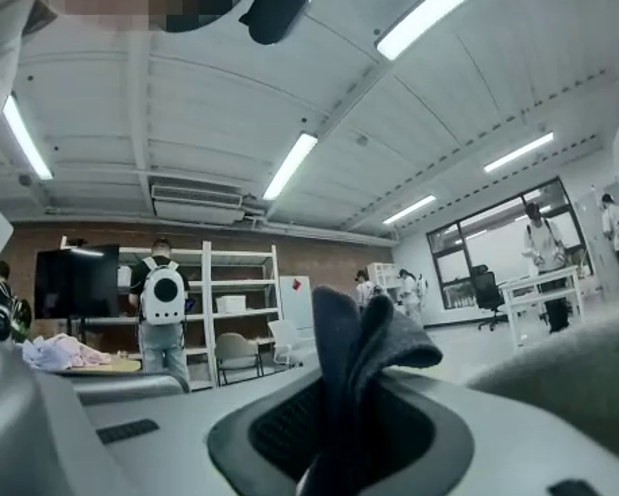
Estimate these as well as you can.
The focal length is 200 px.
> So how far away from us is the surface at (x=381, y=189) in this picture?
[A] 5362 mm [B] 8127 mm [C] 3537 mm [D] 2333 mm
[C] 3537 mm
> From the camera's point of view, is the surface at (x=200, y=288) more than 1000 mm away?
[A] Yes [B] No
[A] Yes
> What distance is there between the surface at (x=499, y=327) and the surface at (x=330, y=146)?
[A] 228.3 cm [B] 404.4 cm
[B] 404.4 cm
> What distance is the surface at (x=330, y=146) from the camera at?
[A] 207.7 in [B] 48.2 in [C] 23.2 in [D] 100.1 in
[D] 100.1 in
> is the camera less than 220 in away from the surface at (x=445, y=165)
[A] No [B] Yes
[B] Yes
